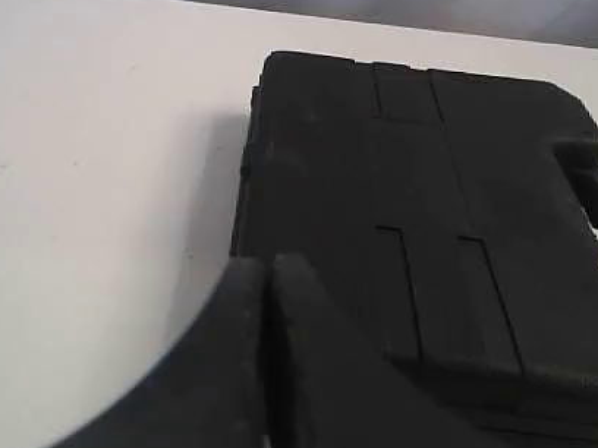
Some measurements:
Operator: Could you work out how far sideways the hand needs to shift to line up with the matte black plastic case at (441, 195)?
Robot: 8.7 cm right
Operator: How much distance separates the camera from the matte black plastic case at (441, 195)?
Robot: 35.4 cm
